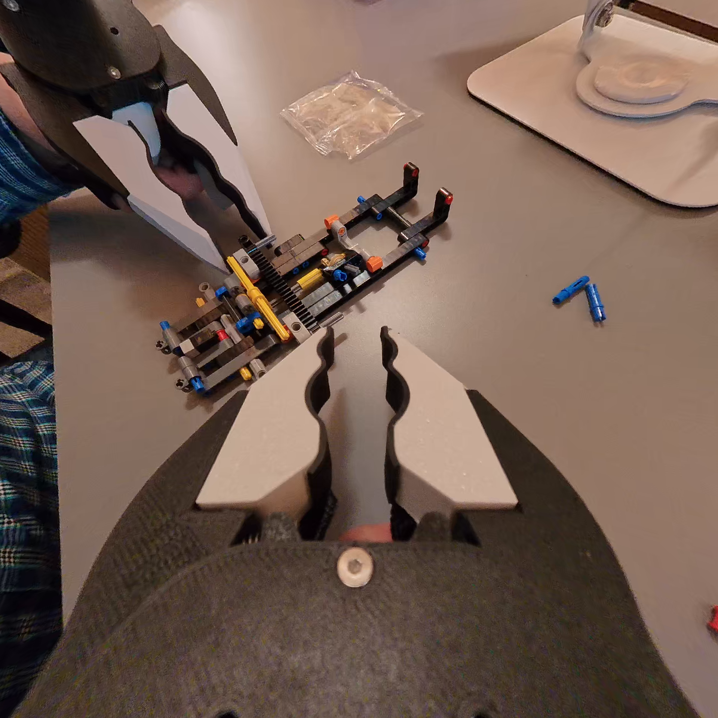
Could you figure out which of pixel (290, 525) and pixel (434, 315) is farther away?
pixel (434, 315)
Quick check: how far is pixel (469, 476) from pixel (44, 111)? Report lengths in inches. Roughly is fine. Just the number.
10
Nearer to camera: pixel (397, 134), or pixel (163, 162)?
pixel (163, 162)
Find the depth of pixel (469, 476). Report lengths in inches. Roughly is fine. Just the number.
3
Which object, pixel (44, 111) or pixel (287, 71), has more distance to the camera?
pixel (287, 71)
Could you tell me how far apart pixel (163, 162) and pixel (290, 525) really are? Report lengths in inches. Roughly is fine. Just the number.
10
